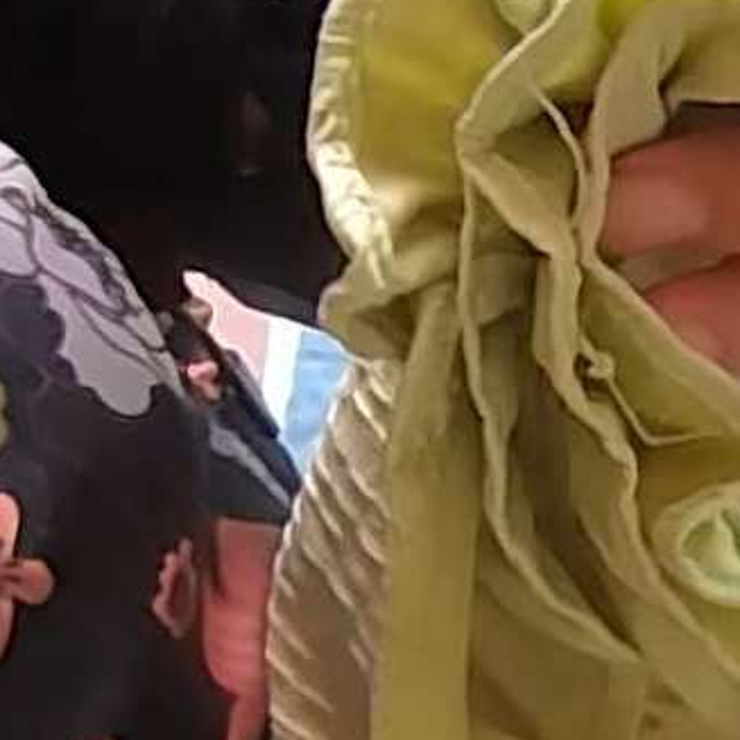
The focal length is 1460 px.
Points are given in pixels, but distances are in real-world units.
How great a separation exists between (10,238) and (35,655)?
71 millimetres

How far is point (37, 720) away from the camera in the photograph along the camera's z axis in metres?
0.227

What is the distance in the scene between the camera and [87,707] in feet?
0.771

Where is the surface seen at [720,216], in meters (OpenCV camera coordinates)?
(0.046, -0.020, 0.187)

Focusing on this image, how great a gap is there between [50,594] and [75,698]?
1.7 centimetres

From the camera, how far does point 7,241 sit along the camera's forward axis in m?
0.253

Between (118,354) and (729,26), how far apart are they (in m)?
0.130

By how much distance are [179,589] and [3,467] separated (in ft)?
0.143

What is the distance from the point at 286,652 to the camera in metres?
0.296

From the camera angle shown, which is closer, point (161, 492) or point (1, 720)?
point (1, 720)

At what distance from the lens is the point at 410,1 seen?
0.179 meters

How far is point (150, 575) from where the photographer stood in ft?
0.822

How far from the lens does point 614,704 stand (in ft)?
0.735

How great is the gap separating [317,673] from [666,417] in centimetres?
12.9

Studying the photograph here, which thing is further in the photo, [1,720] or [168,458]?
[168,458]

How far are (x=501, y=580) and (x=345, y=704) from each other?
0.234ft

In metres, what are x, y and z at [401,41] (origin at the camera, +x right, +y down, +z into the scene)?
(0.004, -0.041, 0.180)

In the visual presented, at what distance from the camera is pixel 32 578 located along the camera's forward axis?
0.227 meters

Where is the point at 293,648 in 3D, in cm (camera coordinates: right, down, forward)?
(-1.5, 5.5, 29.4)

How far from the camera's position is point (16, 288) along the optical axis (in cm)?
24.7
